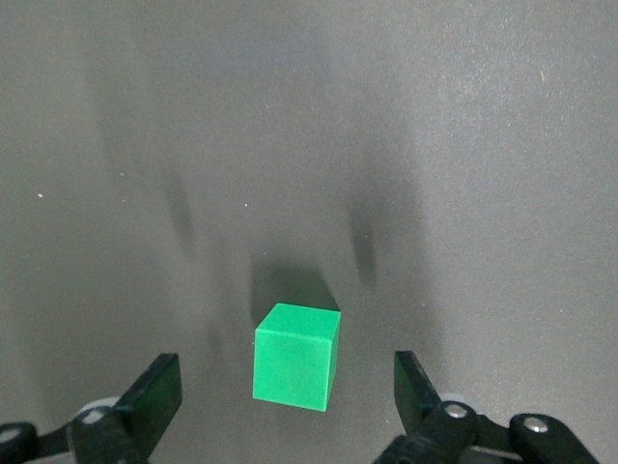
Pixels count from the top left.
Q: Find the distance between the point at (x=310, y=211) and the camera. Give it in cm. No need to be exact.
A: Depth: 19cm.
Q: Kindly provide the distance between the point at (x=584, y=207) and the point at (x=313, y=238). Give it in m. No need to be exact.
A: roughly 0.12m
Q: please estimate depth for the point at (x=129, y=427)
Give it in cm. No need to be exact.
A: The point at (x=129, y=427) sits about 11cm away.
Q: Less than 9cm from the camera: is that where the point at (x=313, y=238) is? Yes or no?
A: no
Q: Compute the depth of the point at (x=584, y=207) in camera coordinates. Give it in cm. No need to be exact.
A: About 16cm.
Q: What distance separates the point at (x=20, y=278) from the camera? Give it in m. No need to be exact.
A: It's 0.23m away.
